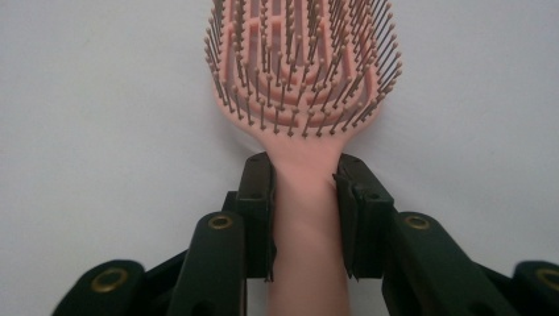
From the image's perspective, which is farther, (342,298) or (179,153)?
(179,153)

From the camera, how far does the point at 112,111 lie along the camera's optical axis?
0.396 feet

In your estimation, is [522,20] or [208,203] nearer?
[208,203]

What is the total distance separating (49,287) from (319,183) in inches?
3.98

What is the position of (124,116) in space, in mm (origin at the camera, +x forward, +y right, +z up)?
(120, -65, 17)

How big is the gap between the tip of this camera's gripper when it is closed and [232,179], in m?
0.027

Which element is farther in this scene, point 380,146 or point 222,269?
point 380,146

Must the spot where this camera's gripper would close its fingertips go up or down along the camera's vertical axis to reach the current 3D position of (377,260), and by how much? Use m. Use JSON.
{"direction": "down", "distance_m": 0.020}

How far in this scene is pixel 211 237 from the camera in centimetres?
6.2

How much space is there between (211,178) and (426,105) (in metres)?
0.097

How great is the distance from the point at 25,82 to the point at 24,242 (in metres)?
0.069

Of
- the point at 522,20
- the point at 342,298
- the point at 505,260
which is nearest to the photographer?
the point at 342,298

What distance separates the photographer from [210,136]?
0.390ft

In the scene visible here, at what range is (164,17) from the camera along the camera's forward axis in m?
0.137

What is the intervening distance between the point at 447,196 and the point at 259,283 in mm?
81

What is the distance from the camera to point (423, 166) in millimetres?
117

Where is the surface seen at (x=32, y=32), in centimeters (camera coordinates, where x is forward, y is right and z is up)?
(13.2, -11.4, 5.8)

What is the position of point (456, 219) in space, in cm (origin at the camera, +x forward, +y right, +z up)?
(11.1, 6.9, -2.4)

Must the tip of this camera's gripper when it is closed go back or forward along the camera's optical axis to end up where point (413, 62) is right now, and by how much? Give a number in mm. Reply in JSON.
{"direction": "forward", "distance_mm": 20}

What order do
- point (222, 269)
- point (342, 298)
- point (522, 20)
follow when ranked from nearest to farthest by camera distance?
point (222, 269) → point (342, 298) → point (522, 20)

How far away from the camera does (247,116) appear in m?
0.090

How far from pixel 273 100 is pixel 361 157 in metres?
0.049

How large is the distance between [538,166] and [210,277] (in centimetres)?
13.8

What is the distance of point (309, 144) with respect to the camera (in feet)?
0.292

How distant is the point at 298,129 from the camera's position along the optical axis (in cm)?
9.0

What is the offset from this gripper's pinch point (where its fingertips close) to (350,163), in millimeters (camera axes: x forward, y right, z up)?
(-24, 13, 5)

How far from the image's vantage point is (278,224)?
0.269ft
